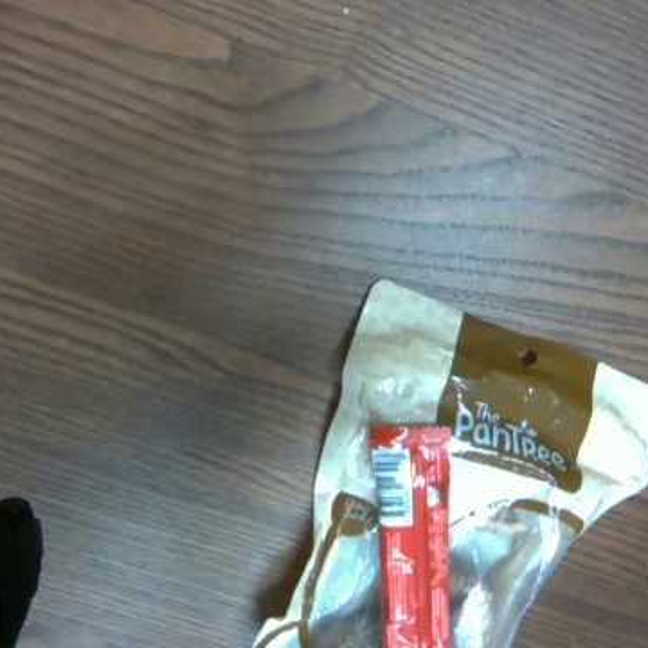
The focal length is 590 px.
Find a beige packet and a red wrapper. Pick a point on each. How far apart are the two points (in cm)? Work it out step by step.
Beige packet: pixel (551, 416), depth ≈ 25.8 cm
Red wrapper: pixel (407, 447), depth ≈ 24.4 cm
Offset in the image plane ≈ 6.6 cm
Depth offset = 25.8 - 24.4 = 1.4 cm
Straight-line distance = √(offset in the image plane² + depth offset²) = √(6.6² + 1.4²) = 6.7 cm
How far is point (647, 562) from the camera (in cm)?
9.1
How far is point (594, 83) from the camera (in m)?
0.26
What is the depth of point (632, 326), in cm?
27.5
